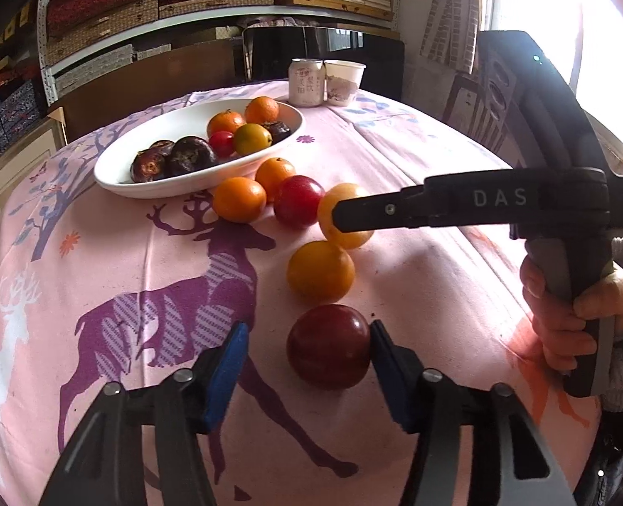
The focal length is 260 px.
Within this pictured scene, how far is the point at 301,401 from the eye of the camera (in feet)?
0.36

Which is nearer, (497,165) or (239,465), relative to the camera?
(239,465)

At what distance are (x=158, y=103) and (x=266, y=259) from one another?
45.06 inches

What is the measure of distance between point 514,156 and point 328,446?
96.4 cm

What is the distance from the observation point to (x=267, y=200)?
201mm

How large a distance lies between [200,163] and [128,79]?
1.07 metres

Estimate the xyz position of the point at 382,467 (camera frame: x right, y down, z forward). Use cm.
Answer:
(3.4, 9.9, 8.5)

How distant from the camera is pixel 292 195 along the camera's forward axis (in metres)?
0.17

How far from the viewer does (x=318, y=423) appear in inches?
4.00

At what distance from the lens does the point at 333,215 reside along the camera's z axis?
0.462ft

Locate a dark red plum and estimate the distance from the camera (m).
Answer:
(330,347), 0.101 m

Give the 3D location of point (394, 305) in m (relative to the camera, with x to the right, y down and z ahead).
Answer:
(0.051, 0.032, 0.151)

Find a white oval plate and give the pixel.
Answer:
(115, 178)

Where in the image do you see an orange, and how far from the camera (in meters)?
(321, 272), 0.133 meters

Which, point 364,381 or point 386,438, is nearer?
point 386,438

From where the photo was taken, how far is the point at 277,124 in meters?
0.25

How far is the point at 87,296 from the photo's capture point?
0.447 ft

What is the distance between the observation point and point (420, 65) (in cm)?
112.9

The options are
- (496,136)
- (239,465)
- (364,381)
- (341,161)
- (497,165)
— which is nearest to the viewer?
(239,465)

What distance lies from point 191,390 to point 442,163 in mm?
339
